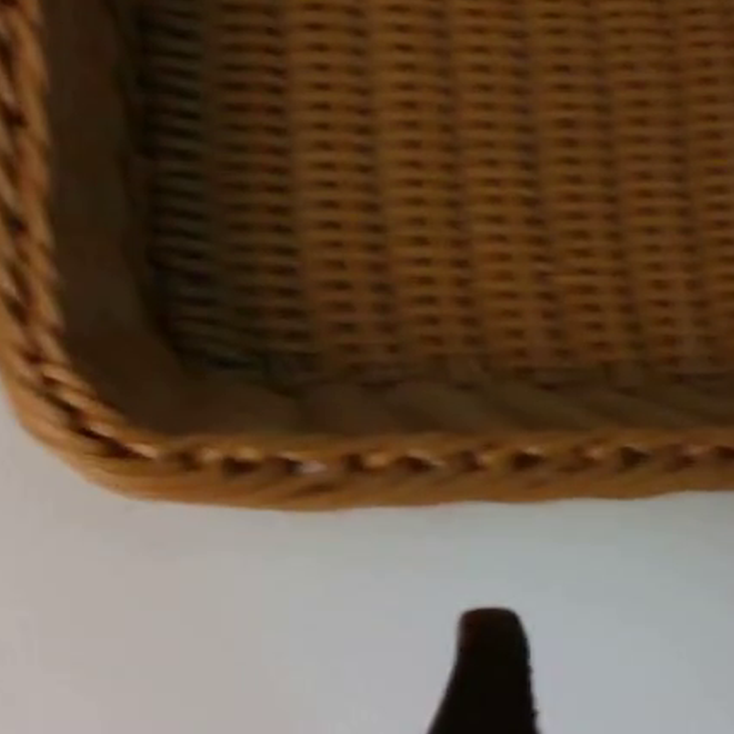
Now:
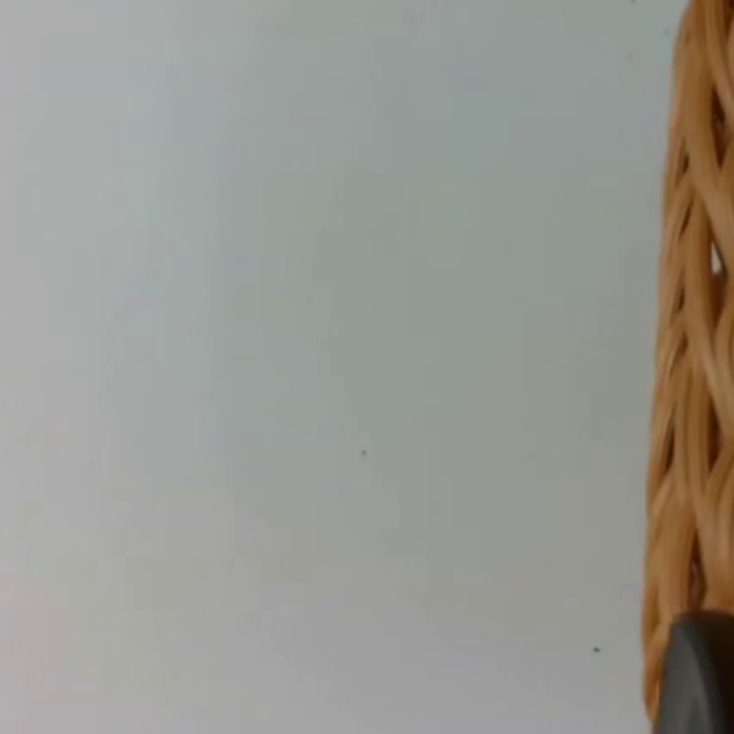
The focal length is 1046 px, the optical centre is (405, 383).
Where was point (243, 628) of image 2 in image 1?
out of view
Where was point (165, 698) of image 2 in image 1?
out of view
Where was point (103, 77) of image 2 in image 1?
out of view
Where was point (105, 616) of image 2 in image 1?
out of view
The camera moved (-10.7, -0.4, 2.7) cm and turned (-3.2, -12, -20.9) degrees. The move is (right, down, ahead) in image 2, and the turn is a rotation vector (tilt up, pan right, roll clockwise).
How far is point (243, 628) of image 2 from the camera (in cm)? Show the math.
In image 1: out of view, so can't triangulate
Depth ≈ 23.7 cm
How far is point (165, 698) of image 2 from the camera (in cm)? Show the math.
In image 1: out of view, so can't triangulate
Depth ≈ 23.5 cm
